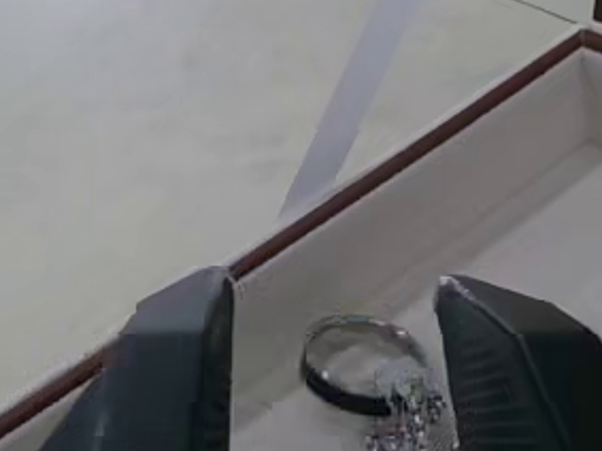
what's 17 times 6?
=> 102
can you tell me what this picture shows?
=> two dark gripper fingers are over a white, brown-edged box with a dark ring-shaped object and something shiny and silvery inside, next to a pale surface with a greyish stripe.
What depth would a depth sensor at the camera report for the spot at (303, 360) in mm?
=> 159
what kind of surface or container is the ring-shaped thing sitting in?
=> a white tray or box with a brown rim
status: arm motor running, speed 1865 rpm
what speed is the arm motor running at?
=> 1865 rpm
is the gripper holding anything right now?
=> no, its dark fingers are open and don't seem to be holding anything.
